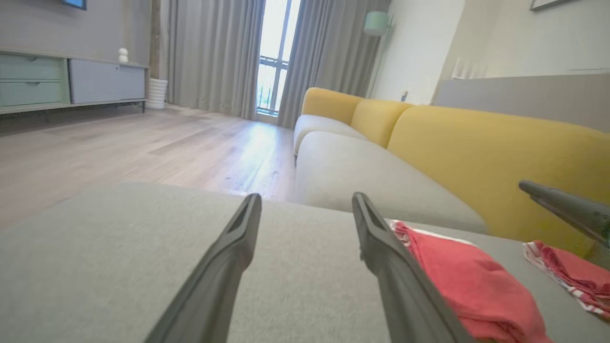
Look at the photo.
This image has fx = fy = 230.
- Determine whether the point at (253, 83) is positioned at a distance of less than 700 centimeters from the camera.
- yep
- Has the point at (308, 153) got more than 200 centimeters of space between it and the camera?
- nope
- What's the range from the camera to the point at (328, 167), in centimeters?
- about 82.6 centimeters
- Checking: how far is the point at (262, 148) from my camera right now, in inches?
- about 87.4 inches
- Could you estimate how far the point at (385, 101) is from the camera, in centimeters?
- about 204.0 centimeters
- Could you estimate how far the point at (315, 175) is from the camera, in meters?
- about 0.794 meters
